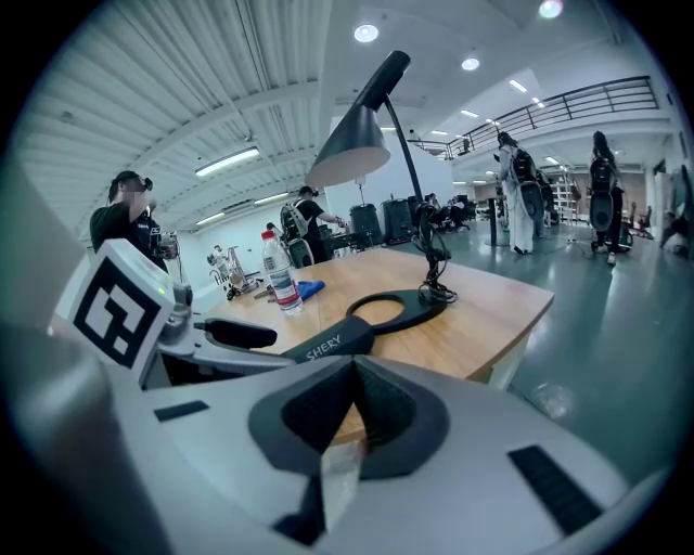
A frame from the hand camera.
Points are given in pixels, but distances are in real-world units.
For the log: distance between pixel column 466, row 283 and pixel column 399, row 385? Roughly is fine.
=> 16 in.
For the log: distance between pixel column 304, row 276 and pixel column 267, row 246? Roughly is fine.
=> 17 in.
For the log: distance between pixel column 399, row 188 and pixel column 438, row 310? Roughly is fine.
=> 172 in.
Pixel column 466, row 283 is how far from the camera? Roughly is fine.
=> 14 in.
